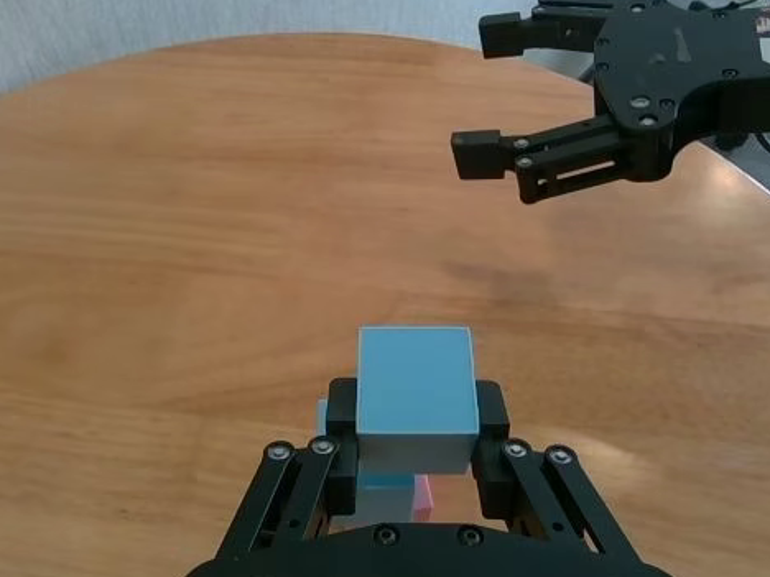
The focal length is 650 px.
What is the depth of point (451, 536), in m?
0.109
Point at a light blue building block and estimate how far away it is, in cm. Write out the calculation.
Position in the image: (417, 387)
Endpoints: (417, 327), (417, 472)
Apparent size = 472 − 327 = 145 px
Physical size ≈ 3.8 cm
Distance = focal length × physical size ÷ apparent size = 650 × 3.8 ÷ 145 = 17.0 cm
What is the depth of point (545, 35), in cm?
28.5
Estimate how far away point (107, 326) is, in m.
0.301
